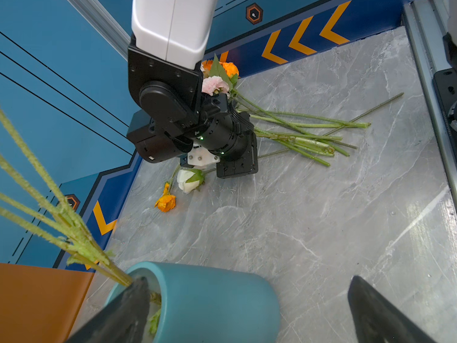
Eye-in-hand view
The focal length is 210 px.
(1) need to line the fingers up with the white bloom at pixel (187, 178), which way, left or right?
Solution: Left
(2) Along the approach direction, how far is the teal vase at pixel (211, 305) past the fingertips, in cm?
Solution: 4.8 cm
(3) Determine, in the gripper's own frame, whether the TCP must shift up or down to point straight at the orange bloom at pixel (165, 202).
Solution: Down
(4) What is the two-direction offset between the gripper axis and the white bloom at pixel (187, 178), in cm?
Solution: 13.0 cm to the left / 12.9 cm down
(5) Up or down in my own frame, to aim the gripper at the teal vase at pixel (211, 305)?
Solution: Down
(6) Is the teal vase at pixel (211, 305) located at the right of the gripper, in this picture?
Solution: No
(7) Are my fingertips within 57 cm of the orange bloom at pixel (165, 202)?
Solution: Yes
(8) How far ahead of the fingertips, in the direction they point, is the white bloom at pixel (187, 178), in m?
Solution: 0.336 m
